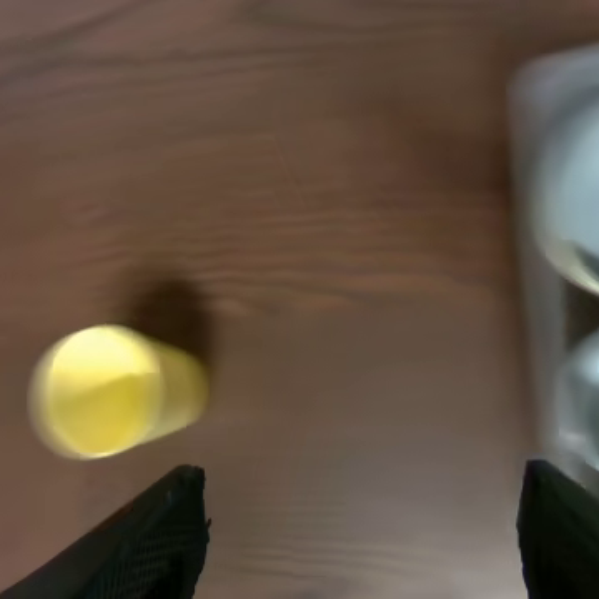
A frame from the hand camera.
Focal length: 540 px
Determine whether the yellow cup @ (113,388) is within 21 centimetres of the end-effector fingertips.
no
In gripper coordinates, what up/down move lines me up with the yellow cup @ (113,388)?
13.8 centimetres down
